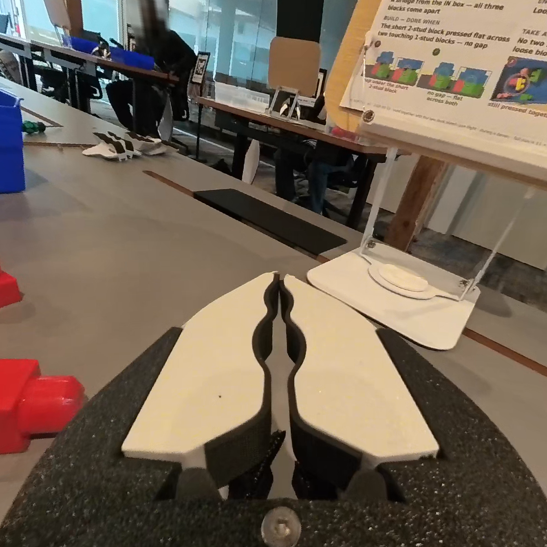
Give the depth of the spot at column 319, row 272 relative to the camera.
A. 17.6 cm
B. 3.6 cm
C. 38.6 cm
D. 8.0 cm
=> C. 38.6 cm
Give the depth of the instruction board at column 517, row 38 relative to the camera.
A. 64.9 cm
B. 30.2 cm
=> B. 30.2 cm
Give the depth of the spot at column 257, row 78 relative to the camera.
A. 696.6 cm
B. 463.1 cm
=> B. 463.1 cm
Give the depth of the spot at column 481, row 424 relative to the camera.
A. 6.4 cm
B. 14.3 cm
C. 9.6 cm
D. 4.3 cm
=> A. 6.4 cm
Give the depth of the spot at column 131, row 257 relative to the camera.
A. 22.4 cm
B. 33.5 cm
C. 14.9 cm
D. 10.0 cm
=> B. 33.5 cm
